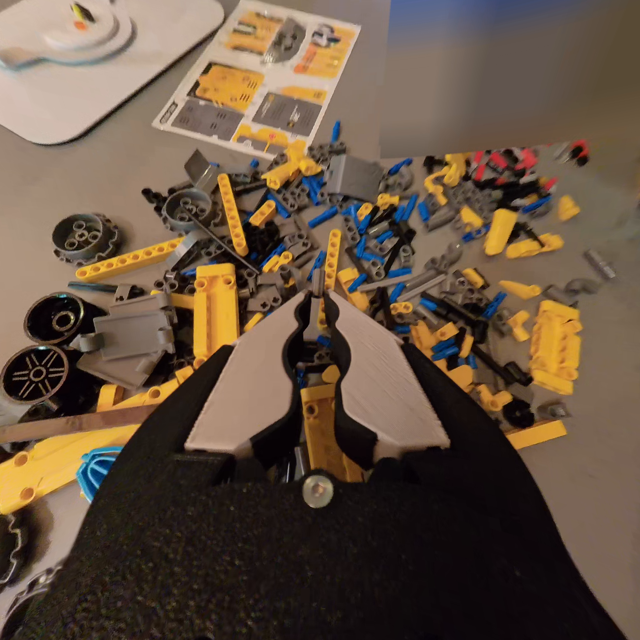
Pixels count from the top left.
What is the depth value of pixel (59, 300)? Answer: approximately 0.152m
Is pixel (18, 202) more in the foreground than pixel (46, 55)? Answer: yes
Pixel (422, 247) is further than pixel (555, 609) by how much? Answer: approximately 0.156m
Measure pixel (422, 247) to pixel (59, 300), straight line. Answer: approximately 0.230m
What's the depth to pixel (58, 73)? Answer: approximately 0.228m
Distance between pixel (626, 190) and pixel (555, 609) please Answer: approximately 0.319m
Tell me the distance from the viewpoint to pixel (626, 190). Answer: approximately 0.220m
